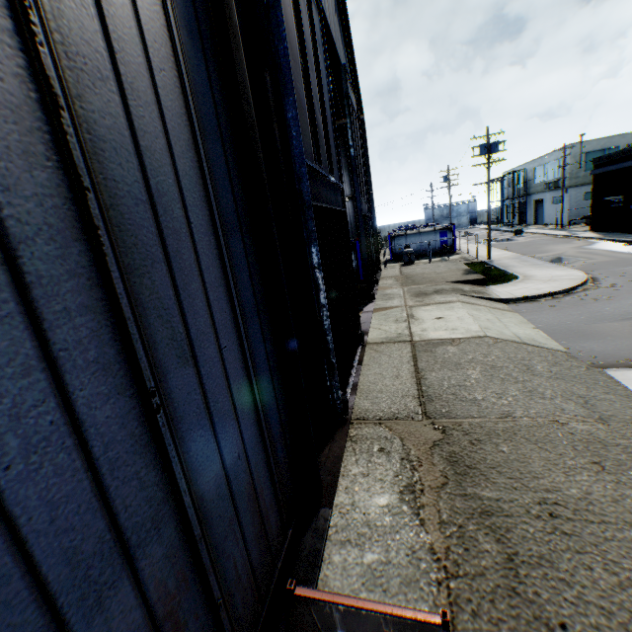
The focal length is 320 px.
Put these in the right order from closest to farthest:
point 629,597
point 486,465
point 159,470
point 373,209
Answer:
point 159,470, point 629,597, point 486,465, point 373,209

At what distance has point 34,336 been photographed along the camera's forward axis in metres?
1.40

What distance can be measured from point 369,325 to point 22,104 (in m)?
11.6

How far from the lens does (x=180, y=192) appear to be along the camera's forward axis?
2.46 meters

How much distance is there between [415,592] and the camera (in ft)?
11.1

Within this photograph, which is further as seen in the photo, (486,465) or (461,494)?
(486,465)

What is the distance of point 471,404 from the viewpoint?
649cm

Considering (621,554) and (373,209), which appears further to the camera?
(373,209)

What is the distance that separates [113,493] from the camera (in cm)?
170

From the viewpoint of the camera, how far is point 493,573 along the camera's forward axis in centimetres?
346

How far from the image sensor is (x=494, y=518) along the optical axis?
4.06 m

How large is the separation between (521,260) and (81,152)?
27.7m

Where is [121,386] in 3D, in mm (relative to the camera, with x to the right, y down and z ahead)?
(-1111, 404, 1809)

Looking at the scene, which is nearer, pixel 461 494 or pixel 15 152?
pixel 15 152

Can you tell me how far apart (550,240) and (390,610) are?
39992 mm

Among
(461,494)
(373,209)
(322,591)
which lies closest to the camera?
(322,591)

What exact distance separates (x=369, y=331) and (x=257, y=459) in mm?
9040

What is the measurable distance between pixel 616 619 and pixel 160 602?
13.2ft

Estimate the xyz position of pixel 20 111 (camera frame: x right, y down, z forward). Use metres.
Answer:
(-1.33, -0.92, 1.43)

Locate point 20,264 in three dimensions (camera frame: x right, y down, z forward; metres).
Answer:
(-1.29, -0.23, 1.37)

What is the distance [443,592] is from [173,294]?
4.06 metres

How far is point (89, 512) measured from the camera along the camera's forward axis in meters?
1.57

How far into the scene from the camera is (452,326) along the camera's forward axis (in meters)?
11.0
